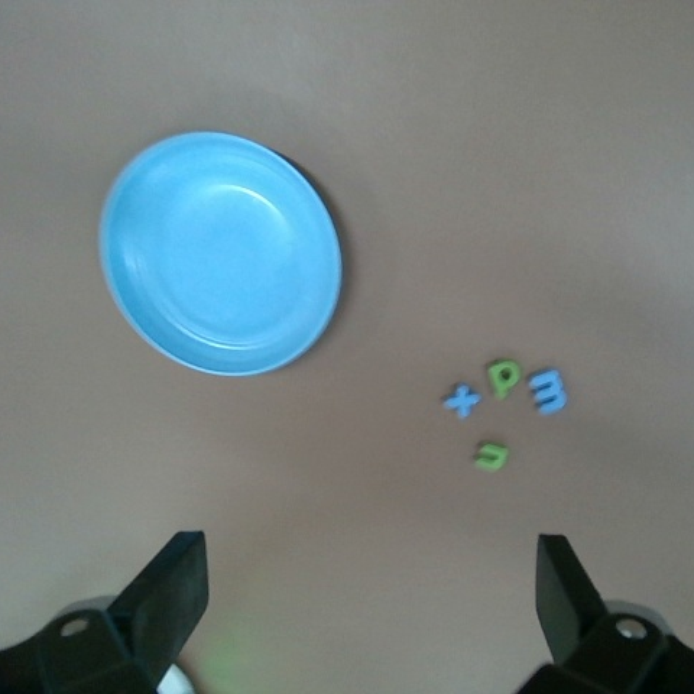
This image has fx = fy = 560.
Query: What distance is the blue plate from the camera at in inches?
Result: 18.8 in
Query: For my lab report, what is the width of the blue plate in inches?
Result: 7.8 in
